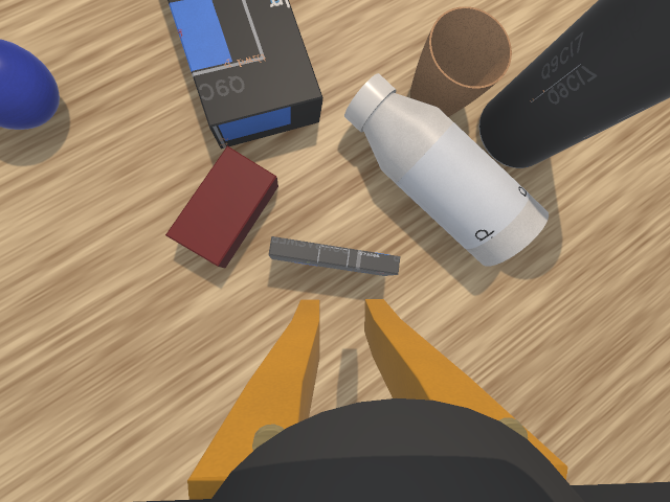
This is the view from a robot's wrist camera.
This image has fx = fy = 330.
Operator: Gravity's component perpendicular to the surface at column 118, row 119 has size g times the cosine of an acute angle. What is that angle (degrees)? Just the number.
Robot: 0
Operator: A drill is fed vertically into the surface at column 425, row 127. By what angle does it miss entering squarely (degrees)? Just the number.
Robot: 4
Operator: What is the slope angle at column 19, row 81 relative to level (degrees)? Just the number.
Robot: 51
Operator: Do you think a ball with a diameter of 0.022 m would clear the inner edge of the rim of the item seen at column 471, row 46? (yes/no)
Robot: yes
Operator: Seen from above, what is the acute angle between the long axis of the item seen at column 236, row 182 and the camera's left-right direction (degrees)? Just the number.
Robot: 59
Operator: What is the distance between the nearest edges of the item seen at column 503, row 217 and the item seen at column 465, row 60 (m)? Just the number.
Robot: 0.007
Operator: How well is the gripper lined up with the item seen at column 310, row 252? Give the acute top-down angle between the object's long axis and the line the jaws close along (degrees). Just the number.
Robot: 9
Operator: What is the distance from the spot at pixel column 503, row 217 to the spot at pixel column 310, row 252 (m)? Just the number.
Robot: 0.103
